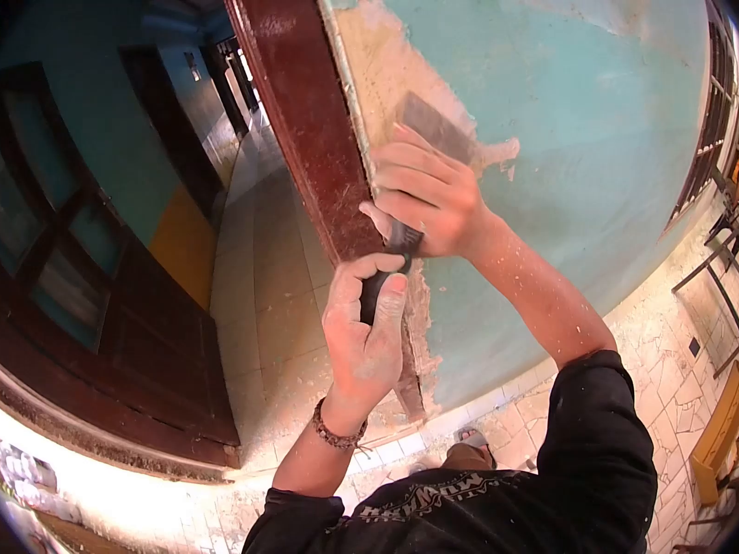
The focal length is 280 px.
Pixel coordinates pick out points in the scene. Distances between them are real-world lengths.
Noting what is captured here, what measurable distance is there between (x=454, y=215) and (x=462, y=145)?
0.095m

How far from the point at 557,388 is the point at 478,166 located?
0.271 m

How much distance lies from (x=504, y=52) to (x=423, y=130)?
12.4 cm

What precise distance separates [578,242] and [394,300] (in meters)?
0.525

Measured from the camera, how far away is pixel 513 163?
28.5cm

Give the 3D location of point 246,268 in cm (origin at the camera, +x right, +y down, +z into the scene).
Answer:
(-86.6, -5.9, 187.6)

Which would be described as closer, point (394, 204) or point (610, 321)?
point (394, 204)

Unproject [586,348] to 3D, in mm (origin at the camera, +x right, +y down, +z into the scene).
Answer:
(236, 79, 235)

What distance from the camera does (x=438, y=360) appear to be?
0.622 m

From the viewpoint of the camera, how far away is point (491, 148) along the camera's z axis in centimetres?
26.0

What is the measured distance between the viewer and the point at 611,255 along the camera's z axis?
61.7 centimetres

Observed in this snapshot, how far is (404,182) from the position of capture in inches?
7.92

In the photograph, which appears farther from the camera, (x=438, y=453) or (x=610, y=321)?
(x=610, y=321)

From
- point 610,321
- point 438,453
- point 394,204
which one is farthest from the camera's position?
point 610,321

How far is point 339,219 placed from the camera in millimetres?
269

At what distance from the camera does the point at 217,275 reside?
201.0 centimetres

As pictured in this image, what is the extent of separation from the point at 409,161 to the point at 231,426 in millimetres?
1425

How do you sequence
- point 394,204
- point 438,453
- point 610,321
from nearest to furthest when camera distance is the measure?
1. point 394,204
2. point 438,453
3. point 610,321

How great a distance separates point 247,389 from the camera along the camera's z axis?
4.325 ft

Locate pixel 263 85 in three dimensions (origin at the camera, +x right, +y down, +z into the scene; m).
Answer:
(-0.078, -0.141, 0.164)

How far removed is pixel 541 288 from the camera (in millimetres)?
249

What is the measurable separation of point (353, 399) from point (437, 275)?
8.88 inches
